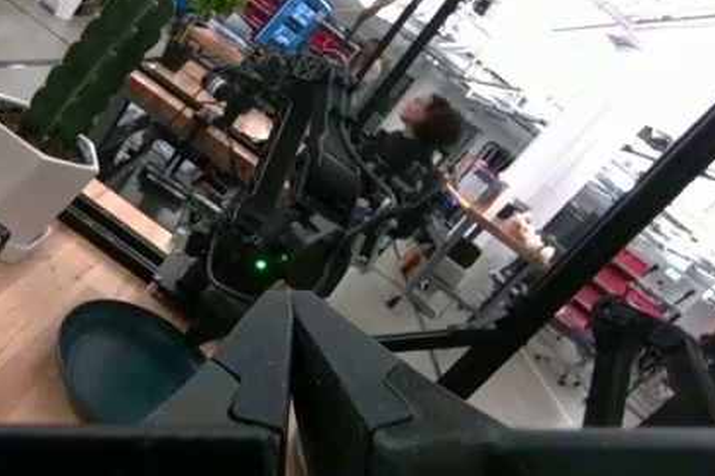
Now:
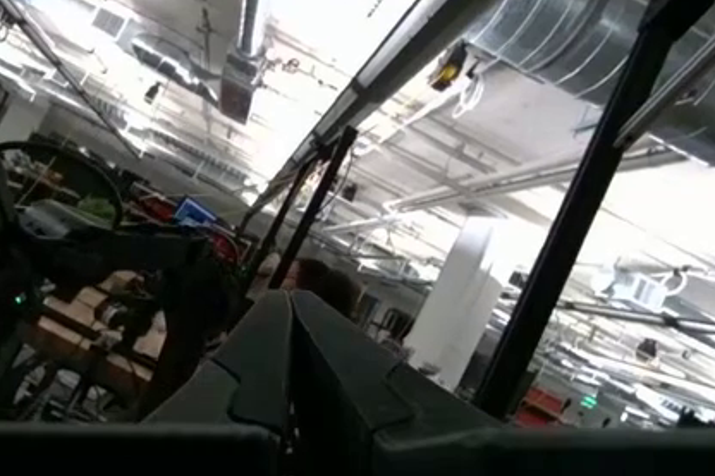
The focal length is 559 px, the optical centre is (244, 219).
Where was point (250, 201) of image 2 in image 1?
[367, 2]
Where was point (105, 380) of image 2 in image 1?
[202, 151]
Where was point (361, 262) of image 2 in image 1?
[473, 87]
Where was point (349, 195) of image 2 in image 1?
[481, 9]
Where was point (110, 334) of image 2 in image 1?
[213, 108]
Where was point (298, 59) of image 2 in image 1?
out of view
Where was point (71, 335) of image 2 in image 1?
[175, 102]
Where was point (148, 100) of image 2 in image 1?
out of view
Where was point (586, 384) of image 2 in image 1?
[680, 255]
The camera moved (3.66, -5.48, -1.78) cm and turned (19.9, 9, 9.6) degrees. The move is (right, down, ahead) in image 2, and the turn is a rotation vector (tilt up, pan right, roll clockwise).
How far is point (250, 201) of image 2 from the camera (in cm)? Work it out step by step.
Same point in image 1: (367, 2)
Lens distortion: small
Corrected for the turn = (367, 2) rotated by (-19.9, -9, -9.6) degrees = (253, 199)
Disparity in x = 253 - 250 = 3 px, too small to triangulate
Depth ~ 543.2 cm
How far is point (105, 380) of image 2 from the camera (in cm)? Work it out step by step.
Same point in image 1: (202, 151)
Lens distortion: small
Corrected for the turn = (202, 151) rotated by (-19.9, -9, -9.6) degrees = (115, 364)
Disparity in y = 364 - 380 = -16 px
Pixels from centre = 364 - 219 = 145 px
Depth = (focal length * move down - pixels from centre * move ahead) / disparity = (559 * (-5.48) - 145 * (-1.78)) / (-16) = (-3063.32 - (-258.1)) / (-16) = -2805.22 / (-16) = 175.3 cm
